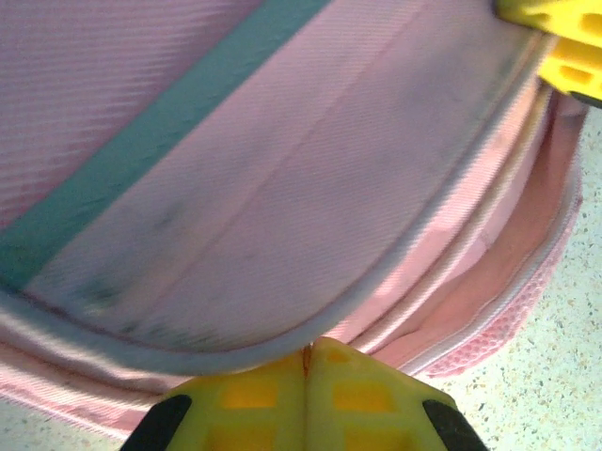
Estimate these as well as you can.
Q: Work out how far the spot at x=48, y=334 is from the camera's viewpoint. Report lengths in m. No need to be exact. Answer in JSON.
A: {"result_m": 0.06}
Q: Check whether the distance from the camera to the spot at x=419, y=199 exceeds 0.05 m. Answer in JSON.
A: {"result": true}
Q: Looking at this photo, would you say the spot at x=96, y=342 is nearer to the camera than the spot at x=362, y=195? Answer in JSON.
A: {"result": true}
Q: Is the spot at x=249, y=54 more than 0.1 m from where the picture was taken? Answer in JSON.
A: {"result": false}
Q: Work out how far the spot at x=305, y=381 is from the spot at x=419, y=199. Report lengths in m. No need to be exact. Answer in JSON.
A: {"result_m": 0.05}
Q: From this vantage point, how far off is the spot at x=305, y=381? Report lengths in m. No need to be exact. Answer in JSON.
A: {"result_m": 0.07}
